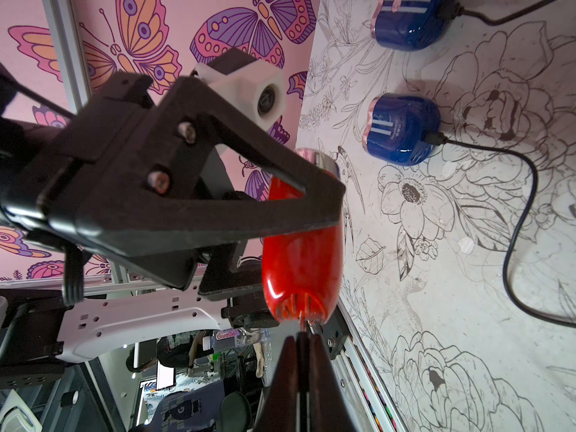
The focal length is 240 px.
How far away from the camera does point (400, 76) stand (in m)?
0.235

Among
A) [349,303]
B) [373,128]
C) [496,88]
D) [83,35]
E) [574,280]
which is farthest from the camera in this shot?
[83,35]

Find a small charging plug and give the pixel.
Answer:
(304, 324)

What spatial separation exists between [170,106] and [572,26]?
20.6 centimetres

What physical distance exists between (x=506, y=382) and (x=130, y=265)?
23.1 centimetres

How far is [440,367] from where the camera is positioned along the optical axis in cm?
20.1

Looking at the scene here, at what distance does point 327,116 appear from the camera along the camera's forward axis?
0.382 metres

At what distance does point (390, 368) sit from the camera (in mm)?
258

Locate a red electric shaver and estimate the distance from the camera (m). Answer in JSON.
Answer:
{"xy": [302, 269], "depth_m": 0.088}

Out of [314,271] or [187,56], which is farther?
[187,56]

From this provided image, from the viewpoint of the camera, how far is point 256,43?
1.593 feet

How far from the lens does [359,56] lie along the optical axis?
299mm

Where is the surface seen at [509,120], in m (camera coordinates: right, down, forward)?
(0.144, -0.058, 0.148)

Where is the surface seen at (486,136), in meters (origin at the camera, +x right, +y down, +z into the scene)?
(0.139, -0.052, 0.161)

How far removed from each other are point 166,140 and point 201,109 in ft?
0.059

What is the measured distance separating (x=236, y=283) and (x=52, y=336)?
306mm

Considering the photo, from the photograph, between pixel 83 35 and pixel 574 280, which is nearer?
pixel 574 280

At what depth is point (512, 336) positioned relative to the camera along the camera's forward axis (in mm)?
149

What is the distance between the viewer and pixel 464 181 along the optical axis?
0.177 metres
